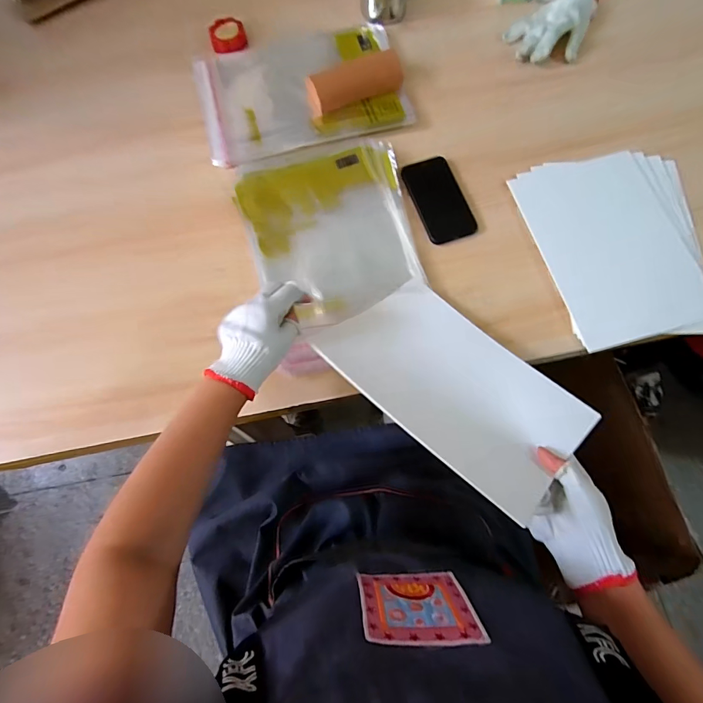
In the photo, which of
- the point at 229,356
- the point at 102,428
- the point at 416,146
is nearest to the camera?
the point at 229,356

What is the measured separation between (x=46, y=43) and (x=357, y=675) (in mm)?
1117

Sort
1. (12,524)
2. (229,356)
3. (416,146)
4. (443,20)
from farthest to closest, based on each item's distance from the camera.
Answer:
(12,524) → (443,20) → (416,146) → (229,356)

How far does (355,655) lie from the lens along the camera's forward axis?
0.757 feet

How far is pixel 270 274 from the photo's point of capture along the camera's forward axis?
1.902 feet

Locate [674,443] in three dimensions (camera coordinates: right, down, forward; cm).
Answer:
(107.8, 30.8, 130.7)

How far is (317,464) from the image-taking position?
0.547m

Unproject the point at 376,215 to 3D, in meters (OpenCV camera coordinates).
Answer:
(0.038, -0.210, 0.604)

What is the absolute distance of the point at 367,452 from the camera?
546 mm

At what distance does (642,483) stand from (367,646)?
833mm

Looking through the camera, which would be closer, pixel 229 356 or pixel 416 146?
pixel 229 356

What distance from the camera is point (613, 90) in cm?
65.2

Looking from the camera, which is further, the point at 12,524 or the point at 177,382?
the point at 12,524

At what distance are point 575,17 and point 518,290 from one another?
486 mm

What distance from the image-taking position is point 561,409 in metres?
0.465

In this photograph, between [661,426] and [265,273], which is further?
[661,426]

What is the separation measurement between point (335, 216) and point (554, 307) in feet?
1.155

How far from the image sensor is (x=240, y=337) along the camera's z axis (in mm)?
435

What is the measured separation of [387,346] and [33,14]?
925mm

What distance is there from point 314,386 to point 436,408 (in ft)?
0.544

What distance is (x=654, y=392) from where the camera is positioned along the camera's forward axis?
1.423 meters

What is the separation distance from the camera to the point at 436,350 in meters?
0.518

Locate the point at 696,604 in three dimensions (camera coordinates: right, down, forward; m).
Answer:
(1.008, 0.737, 1.143)
